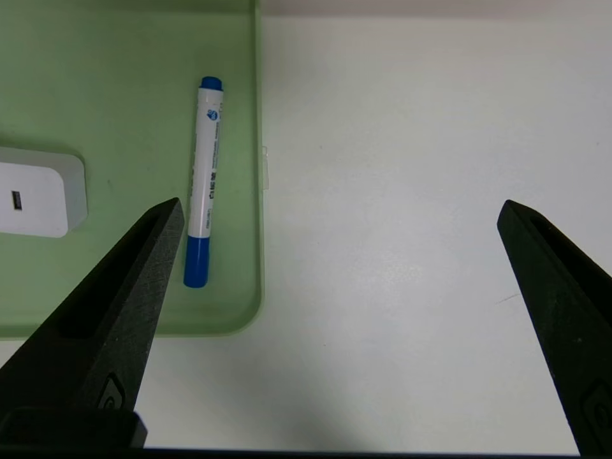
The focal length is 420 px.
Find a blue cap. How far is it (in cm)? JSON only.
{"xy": [196, 268], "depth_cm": 29.6}
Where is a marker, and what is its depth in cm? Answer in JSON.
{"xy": [211, 90], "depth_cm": 26.5}
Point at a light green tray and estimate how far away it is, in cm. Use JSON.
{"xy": [83, 69], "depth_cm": 27.1}
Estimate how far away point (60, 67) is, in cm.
27.0
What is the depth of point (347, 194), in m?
0.305
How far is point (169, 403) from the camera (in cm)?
34.2
